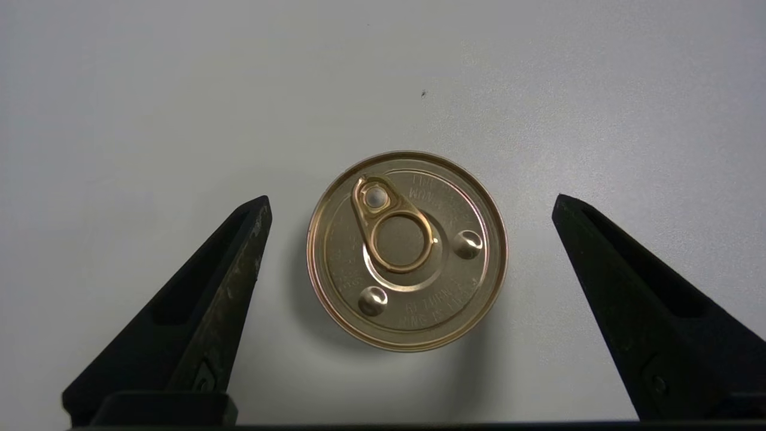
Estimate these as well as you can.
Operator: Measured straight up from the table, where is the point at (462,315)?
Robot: Its height is 34 millimeters.
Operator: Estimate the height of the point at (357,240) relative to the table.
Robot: Its height is 34 millimeters.
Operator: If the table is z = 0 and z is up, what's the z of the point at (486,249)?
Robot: It's 34 millimeters up.
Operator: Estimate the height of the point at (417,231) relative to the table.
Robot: Its height is 33 millimeters.
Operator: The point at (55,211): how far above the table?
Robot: It's 0 millimeters up.
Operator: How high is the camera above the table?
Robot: It's 163 millimeters up.
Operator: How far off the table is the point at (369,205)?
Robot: It's 34 millimeters up.
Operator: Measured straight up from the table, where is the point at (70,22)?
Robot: Its height is 0 millimeters.
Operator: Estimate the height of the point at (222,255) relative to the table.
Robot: It's 73 millimeters up.
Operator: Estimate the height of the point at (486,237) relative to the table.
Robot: Its height is 33 millimeters.
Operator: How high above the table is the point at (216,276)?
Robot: It's 79 millimeters up.
